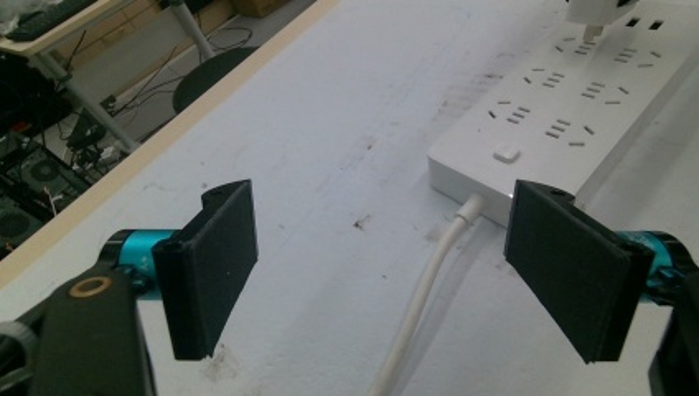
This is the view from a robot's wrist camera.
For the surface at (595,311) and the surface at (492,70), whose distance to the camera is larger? The surface at (492,70)
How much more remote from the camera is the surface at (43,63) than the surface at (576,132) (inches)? 41.9 in
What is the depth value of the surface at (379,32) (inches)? 16.1 in
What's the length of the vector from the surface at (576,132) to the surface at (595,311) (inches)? 6.7 in
